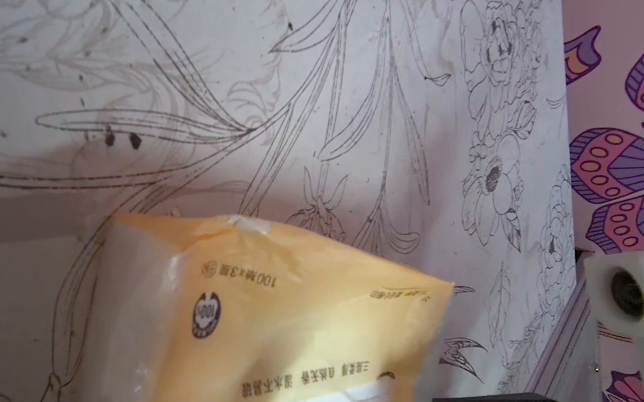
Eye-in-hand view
From where the camera sits, does the point at (15, 255) lie nearer than the point at (275, 1)? True or false? Answer: True.
From where the camera sits, does the point at (468, 9) lie nearer than the point at (362, 383)? True or false? Answer: False.
From where the camera sits, does the point at (467, 10) lie nearer than the point at (577, 337)? True or false? Answer: True.
please estimate depth for the point at (135, 212)
Report lengths in cm. Reply in plain English. Answer: Looking through the camera, the point at (135, 212) is about 9.9 centimeters away.
Please estimate how far the point at (467, 10) lies from the point at (362, 383). Report lengths in cm. Reply in plain English. Answer: Between the point at (467, 10) and the point at (362, 383), the distance is 21.2 centimeters.
